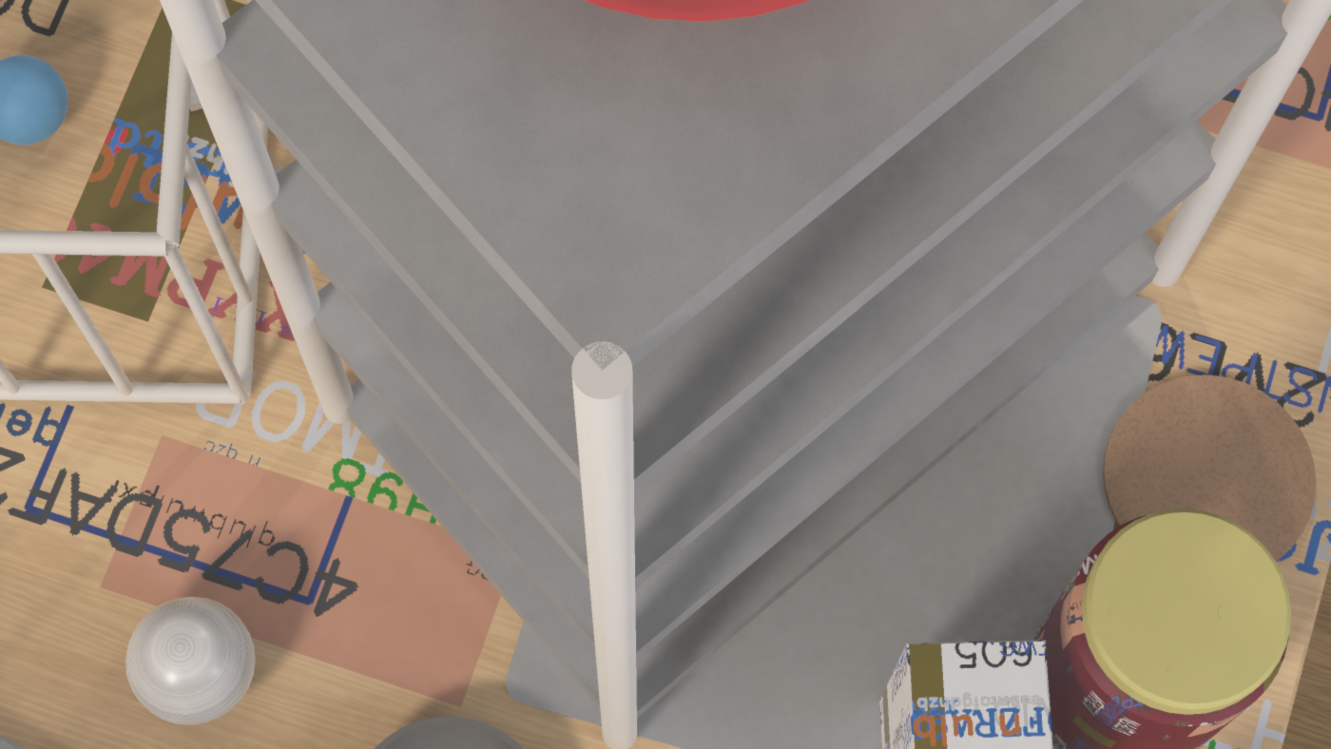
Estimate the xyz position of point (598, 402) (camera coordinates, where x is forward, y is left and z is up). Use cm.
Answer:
(67.9, 1.7, -0.7)

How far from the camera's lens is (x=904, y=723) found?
3.576 feet

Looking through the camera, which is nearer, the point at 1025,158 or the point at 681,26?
the point at 681,26

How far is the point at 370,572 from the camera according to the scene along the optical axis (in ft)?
3.984

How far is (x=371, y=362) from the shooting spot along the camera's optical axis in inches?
42.91

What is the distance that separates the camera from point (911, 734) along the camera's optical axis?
1.065 meters

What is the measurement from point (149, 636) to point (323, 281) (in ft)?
0.659

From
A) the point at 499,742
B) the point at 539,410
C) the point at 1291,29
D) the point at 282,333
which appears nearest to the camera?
the point at 539,410

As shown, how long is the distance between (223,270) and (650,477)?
0.492 metres

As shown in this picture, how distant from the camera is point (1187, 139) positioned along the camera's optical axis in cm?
112.3

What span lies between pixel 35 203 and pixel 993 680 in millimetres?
522

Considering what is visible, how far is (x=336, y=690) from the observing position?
1198mm

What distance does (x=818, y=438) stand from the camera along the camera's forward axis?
1.081 meters

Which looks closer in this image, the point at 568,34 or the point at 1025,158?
the point at 568,34

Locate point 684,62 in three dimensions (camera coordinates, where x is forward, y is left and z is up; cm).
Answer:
(70.5, -0.5, 8.4)

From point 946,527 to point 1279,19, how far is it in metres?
0.321

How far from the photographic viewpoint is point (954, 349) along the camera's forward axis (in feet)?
3.588
